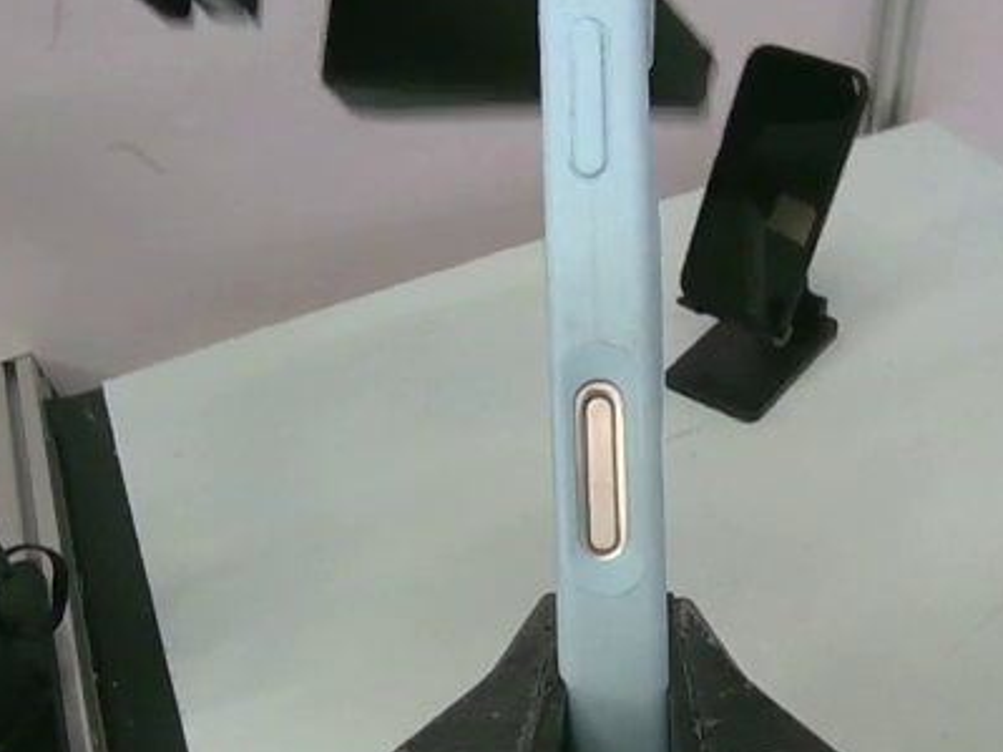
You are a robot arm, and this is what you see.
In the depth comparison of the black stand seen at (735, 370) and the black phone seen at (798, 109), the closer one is the black phone.
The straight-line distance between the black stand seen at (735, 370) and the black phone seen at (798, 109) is 16.0 centimeters.
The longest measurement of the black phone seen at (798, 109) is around 15.2 centimeters.
